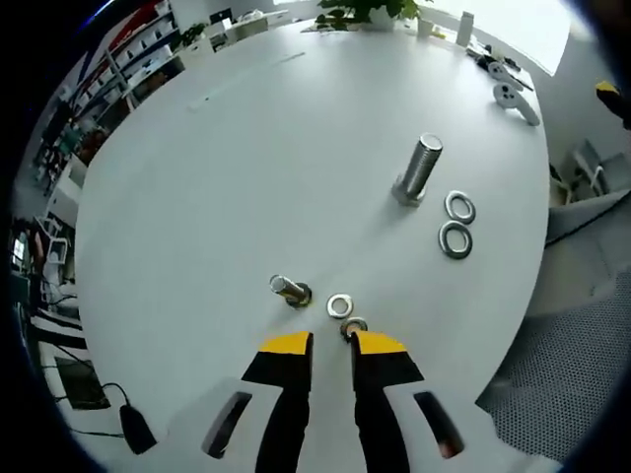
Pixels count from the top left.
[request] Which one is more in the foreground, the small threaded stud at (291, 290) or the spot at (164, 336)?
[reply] small threaded stud at (291, 290)
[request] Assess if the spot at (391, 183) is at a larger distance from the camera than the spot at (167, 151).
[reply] no
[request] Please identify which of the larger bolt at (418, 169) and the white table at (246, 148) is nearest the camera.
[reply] larger bolt
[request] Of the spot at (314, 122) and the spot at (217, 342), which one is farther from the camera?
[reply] spot at (314, 122)
